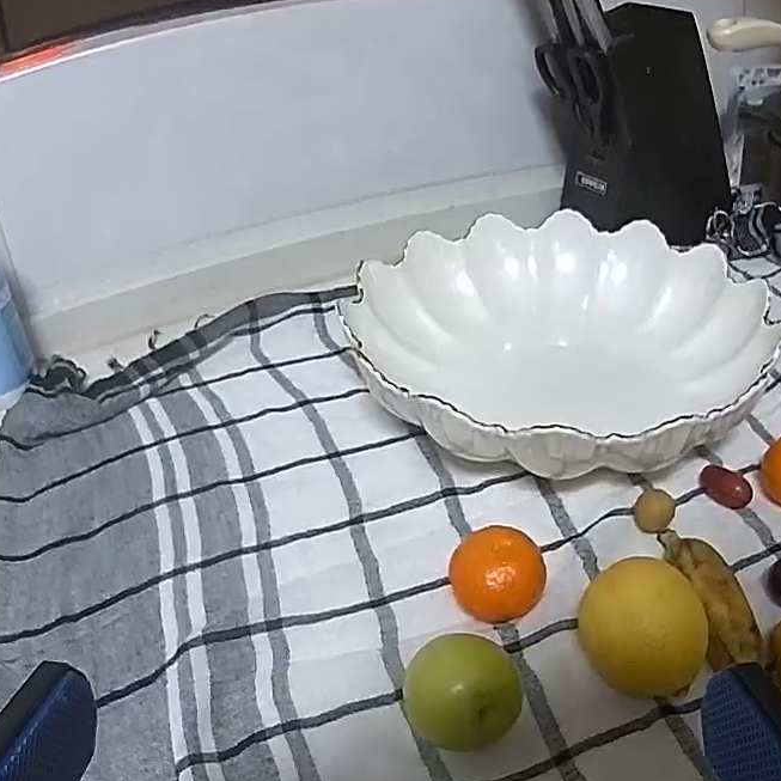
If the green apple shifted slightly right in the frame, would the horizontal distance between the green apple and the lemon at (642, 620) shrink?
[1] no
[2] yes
[2] yes
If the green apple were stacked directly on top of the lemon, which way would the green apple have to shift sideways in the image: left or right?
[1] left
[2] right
[2] right
